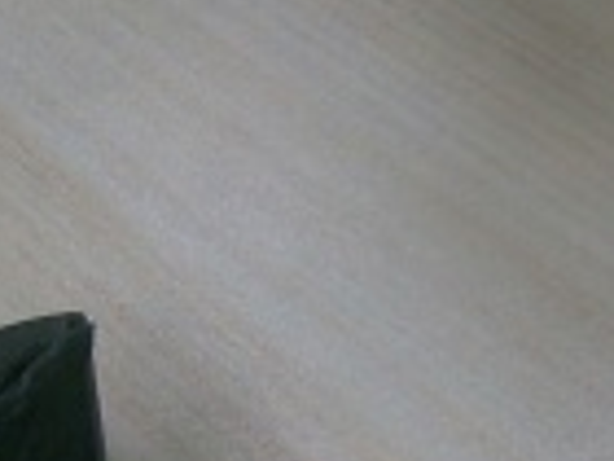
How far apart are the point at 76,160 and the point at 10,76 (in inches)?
0.66

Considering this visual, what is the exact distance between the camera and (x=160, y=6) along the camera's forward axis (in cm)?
13.4

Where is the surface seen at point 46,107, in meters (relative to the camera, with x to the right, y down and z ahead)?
(-0.032, -0.015, 0.128)

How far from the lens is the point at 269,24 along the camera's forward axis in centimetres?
13.0

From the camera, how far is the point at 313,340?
0.106 meters

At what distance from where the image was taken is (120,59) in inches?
5.12

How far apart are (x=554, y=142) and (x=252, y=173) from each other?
37 millimetres

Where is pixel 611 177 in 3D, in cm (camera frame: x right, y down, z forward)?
(3.6, -0.6, 11.0)

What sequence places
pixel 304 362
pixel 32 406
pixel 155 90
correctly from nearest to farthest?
pixel 32 406
pixel 304 362
pixel 155 90

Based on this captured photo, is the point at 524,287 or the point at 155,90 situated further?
the point at 155,90

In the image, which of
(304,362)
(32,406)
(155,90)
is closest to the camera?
(32,406)

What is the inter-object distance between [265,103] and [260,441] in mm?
44

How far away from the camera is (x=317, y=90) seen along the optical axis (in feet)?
0.403

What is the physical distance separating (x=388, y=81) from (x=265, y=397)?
0.143 ft

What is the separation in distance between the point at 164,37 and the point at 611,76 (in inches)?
2.29

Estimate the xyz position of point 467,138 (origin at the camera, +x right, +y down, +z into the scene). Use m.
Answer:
(0.020, -0.011, 0.116)

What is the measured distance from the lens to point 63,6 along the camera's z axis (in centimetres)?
13.6

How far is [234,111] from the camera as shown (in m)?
0.123

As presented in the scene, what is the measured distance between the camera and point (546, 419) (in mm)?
97

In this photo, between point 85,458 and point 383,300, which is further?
point 383,300

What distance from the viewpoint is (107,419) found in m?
0.105

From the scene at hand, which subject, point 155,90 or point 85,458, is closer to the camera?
point 85,458
